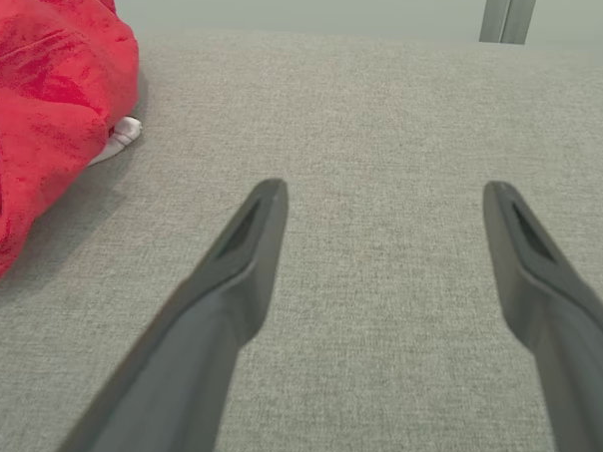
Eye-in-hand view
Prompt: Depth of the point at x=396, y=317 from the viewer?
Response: 0.208 metres

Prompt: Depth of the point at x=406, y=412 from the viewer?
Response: 0.184 metres

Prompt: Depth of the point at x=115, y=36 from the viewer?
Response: 0.324 metres

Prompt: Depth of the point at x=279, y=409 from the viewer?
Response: 0.189 metres

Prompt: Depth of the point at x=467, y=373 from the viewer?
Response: 0.191 metres

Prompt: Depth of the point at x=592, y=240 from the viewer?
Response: 0.228 metres

